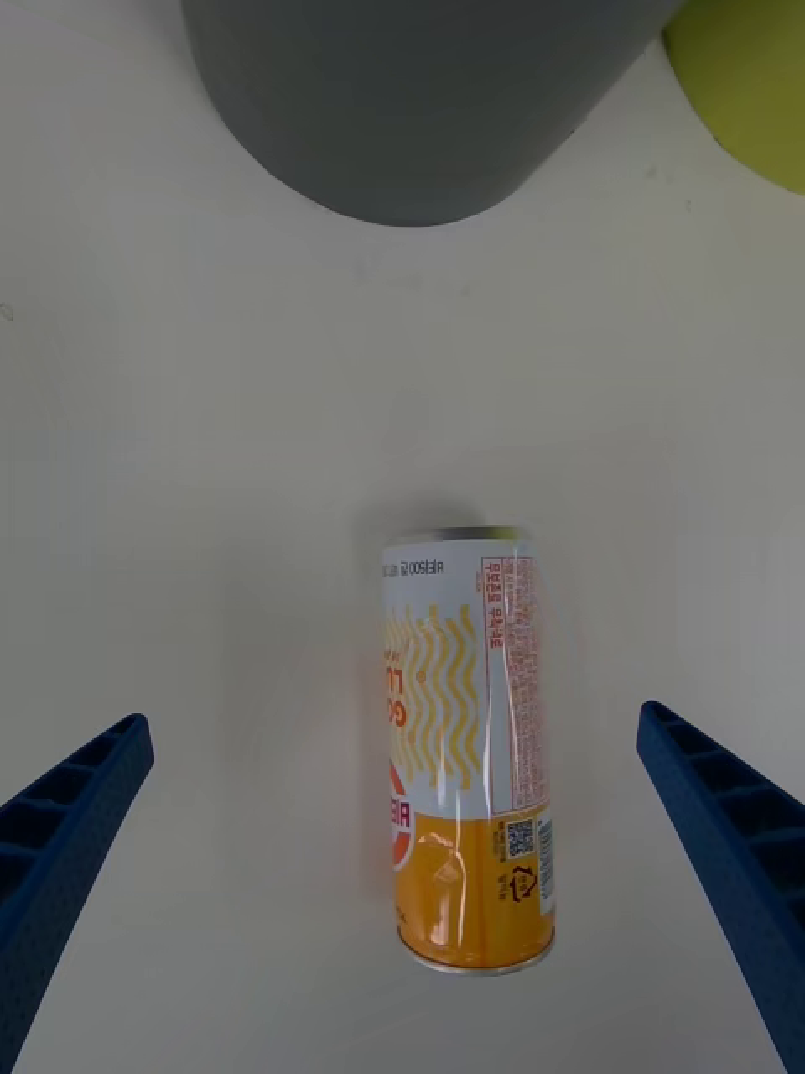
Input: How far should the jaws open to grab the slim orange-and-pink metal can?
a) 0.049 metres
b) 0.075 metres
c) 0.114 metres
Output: a) 0.049 metres
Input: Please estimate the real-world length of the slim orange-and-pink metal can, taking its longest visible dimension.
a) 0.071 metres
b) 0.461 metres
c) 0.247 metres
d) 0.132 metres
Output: d) 0.132 metres
